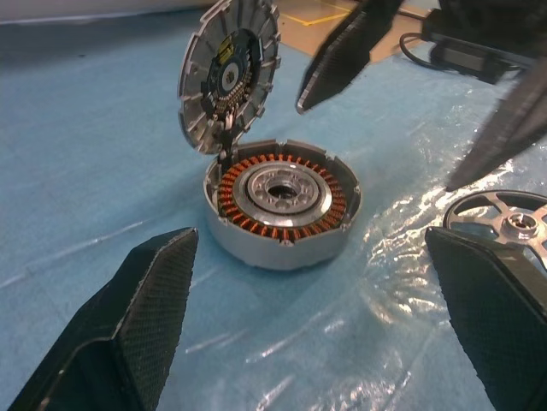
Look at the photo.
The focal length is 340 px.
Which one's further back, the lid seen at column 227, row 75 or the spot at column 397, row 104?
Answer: spot at column 397, row 104
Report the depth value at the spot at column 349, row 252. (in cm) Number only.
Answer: 21.4
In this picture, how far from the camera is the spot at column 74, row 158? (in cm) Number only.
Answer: 25.2
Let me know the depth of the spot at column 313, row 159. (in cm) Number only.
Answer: 23.1
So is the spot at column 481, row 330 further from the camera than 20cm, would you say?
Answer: no
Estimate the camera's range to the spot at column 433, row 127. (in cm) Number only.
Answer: 34.7
